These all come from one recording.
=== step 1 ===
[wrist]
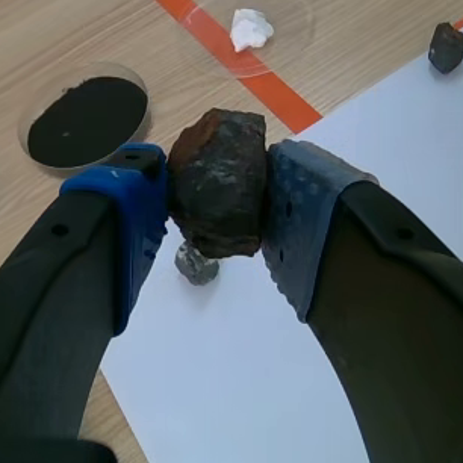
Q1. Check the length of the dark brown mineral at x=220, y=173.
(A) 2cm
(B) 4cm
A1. B

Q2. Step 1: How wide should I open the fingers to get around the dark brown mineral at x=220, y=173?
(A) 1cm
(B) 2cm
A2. B

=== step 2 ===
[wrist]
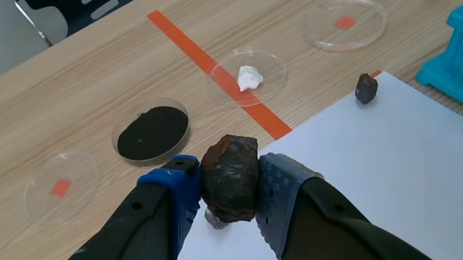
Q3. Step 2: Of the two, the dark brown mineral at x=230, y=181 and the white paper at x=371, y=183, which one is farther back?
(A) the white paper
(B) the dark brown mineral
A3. A

